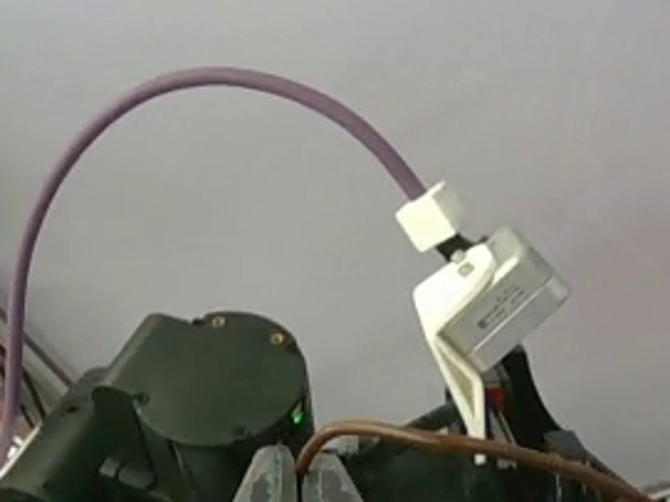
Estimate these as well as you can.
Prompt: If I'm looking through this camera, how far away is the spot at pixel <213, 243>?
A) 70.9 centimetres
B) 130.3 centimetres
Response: A)

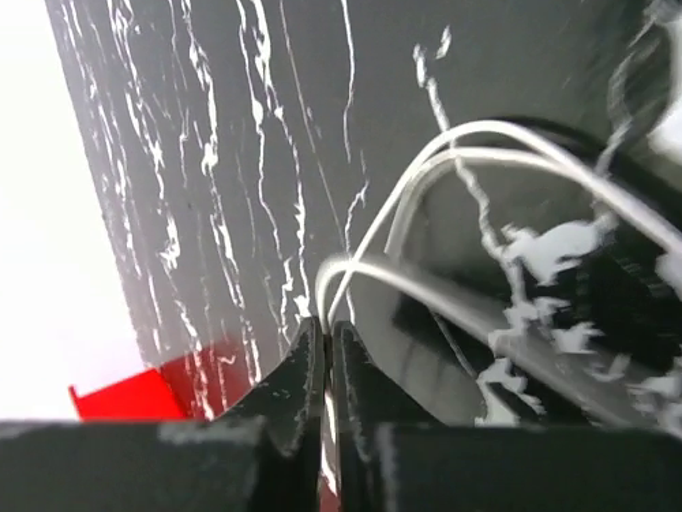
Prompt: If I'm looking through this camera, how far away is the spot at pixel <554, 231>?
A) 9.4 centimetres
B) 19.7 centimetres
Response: A)

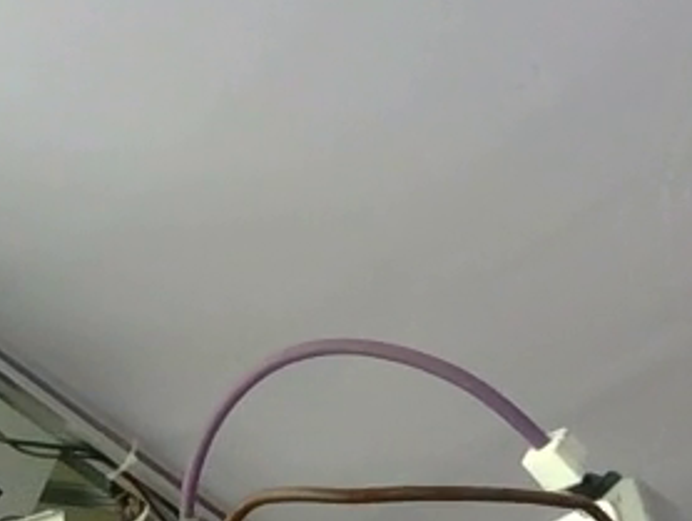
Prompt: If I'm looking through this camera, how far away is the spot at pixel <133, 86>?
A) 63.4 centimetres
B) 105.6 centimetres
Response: A)

